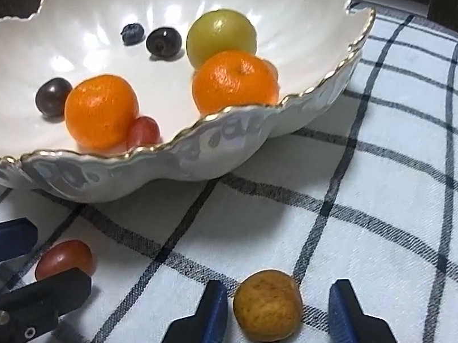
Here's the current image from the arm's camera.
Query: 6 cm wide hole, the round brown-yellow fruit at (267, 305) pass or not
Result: yes
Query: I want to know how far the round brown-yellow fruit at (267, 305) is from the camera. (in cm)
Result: approx. 11.4 cm
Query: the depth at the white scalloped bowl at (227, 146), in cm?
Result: approx. 12.2 cm
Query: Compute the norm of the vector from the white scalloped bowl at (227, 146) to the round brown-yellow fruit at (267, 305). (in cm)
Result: approx. 5.7 cm
